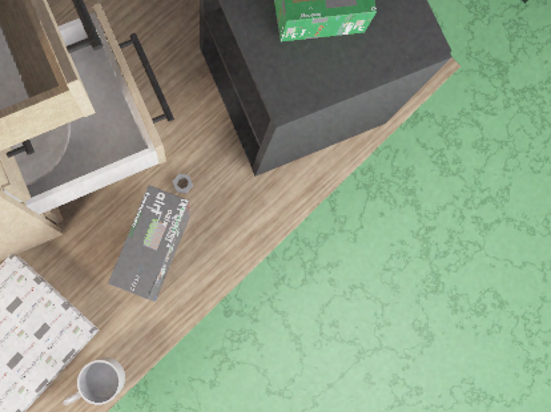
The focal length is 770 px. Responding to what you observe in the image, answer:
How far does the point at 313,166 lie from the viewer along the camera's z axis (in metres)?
1.41

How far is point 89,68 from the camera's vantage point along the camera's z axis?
1.24 metres

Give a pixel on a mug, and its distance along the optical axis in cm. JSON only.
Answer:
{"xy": [99, 382], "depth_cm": 131.8}

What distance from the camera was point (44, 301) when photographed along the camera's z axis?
1.28m

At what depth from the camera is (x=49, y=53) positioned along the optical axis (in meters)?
0.73

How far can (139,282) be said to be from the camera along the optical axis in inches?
45.26

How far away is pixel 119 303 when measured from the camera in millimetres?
1344

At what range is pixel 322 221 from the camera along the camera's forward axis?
2064 mm

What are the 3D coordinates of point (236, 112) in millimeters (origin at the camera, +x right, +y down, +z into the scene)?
(-72, -171, 1396)

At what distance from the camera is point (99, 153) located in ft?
4.02

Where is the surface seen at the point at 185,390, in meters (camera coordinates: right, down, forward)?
(-0.229, 0.468, 1.968)

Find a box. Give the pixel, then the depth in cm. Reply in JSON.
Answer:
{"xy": [151, 243], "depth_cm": 115.9}
